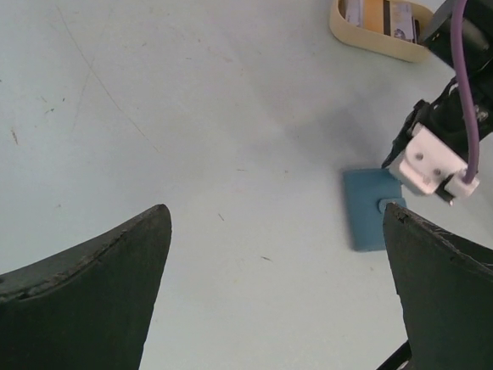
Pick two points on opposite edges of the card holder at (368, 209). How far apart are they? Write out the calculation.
Real size: about 10.7 cm
Edges: (371, 169), (380, 250)
Size in the image = sqrt((380 - 371)^2 + (250 - 169)^2) = 81 px
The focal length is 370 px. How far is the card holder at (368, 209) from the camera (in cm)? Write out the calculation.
Depth = focal length * real size / size in the image = 370 * 10.7 / 81 = 48.9 cm
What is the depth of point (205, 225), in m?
0.422
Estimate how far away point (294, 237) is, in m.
0.443
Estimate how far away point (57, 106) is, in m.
0.436
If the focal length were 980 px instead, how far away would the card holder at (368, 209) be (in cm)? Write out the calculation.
Depth = focal length * real size / size in the image = 980 * 10.7 / 81 = 129.5 cm
